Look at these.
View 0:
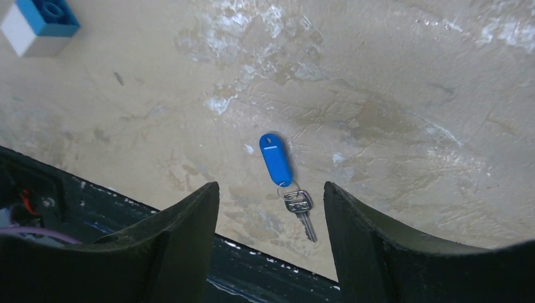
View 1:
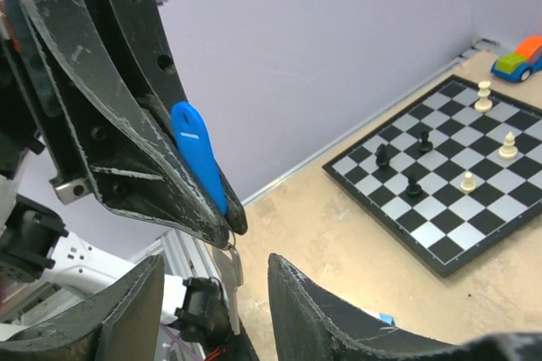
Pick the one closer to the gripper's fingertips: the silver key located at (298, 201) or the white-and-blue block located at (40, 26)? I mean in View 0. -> silver key
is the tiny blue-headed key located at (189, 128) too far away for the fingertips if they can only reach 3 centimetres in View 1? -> yes
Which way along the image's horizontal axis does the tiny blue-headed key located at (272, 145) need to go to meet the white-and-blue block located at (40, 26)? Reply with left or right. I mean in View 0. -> left
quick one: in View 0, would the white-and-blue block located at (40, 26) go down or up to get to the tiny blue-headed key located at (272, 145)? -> down
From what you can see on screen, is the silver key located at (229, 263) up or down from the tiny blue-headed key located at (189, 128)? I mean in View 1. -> down
